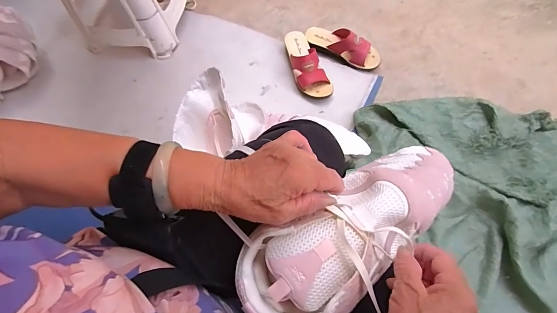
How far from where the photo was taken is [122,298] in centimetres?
23.2

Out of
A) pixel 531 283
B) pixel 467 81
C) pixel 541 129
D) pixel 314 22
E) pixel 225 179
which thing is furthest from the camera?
pixel 314 22

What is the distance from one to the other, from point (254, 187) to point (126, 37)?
2.749ft

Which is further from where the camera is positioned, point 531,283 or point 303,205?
point 531,283

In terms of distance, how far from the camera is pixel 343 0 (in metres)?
1.032

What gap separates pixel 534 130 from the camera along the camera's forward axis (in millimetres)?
815

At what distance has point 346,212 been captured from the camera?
1.096 feet

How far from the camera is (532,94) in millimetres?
888

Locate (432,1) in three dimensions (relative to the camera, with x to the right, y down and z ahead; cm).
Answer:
(48.7, -49.0, 102.3)

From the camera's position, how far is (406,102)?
87.6 cm

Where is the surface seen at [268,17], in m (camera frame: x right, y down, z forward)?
(-0.031, -0.443, 1.029)

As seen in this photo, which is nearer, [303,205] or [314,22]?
[303,205]

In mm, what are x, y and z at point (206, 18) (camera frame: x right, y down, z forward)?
(-225, -431, 1011)

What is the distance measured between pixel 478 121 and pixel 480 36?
317mm

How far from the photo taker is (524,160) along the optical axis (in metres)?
0.797

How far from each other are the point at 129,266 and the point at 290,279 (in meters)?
0.157

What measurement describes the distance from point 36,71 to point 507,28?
1.407m

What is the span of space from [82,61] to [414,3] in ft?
3.416

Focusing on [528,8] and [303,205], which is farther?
[528,8]

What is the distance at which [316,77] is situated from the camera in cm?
87.7

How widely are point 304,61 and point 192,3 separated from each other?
472mm

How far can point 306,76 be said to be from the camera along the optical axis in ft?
2.872

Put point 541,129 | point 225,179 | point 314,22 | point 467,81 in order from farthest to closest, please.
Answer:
point 314,22
point 467,81
point 541,129
point 225,179
